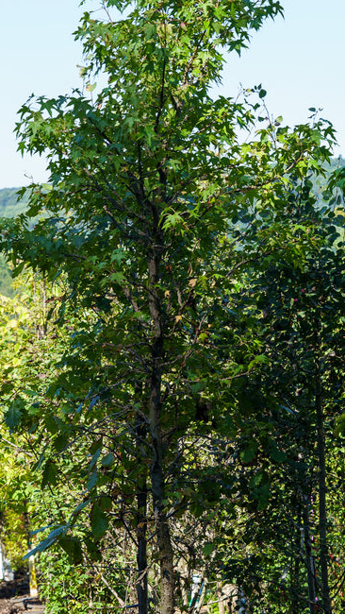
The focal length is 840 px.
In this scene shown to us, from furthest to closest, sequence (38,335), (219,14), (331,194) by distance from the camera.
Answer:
(38,335) > (331,194) > (219,14)

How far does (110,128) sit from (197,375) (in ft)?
7.52

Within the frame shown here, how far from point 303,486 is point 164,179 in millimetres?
3676

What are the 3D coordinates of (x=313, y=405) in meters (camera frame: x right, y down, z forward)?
(1.59, 1.12, 9.46)

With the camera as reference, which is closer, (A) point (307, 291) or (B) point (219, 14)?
(B) point (219, 14)

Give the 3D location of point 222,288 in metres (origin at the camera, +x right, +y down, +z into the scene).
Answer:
(0.49, -0.18, 8.15)

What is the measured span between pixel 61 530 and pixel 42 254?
3.19 m

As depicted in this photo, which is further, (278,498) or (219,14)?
(278,498)

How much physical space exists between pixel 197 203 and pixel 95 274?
1079 millimetres

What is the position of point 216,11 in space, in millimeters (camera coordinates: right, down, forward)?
(385, -2597, 7508)

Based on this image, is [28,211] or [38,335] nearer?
[28,211]

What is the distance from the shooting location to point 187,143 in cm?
777

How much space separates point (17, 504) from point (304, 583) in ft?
34.2

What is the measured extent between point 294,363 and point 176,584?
303 centimetres

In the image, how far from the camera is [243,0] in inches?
306

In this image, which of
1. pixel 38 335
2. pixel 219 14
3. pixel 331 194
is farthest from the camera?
pixel 38 335

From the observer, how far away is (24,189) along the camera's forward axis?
7.74m

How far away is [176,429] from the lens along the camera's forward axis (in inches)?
317

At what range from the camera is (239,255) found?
8142 mm

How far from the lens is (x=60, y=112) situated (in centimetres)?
736

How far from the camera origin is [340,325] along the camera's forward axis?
916cm

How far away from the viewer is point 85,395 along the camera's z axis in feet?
24.0

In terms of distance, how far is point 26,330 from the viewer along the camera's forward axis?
49.9 feet
